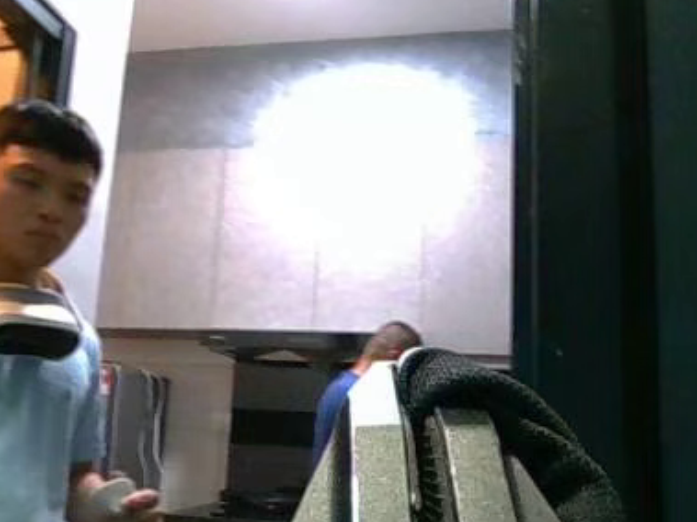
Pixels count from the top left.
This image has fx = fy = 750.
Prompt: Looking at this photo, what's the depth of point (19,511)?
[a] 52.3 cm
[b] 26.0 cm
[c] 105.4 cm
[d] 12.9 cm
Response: [c]

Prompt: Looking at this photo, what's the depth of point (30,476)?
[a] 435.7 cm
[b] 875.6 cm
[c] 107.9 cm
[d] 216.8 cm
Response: [c]

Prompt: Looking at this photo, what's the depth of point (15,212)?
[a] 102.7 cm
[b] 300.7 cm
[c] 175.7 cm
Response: [a]

